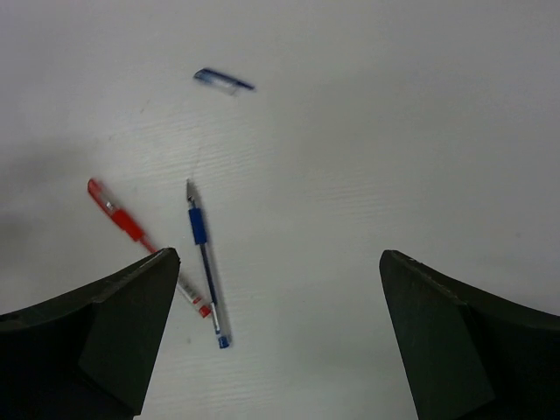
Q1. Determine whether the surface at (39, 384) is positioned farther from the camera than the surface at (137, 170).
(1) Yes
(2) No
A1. (2)

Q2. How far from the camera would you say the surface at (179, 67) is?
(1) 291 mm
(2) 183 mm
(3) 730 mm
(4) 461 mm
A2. (1)

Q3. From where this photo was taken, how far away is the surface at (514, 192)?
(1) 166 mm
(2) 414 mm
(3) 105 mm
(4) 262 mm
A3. (4)

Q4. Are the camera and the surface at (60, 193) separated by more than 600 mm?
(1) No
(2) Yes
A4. (1)

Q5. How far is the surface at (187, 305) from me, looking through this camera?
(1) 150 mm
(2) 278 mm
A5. (2)

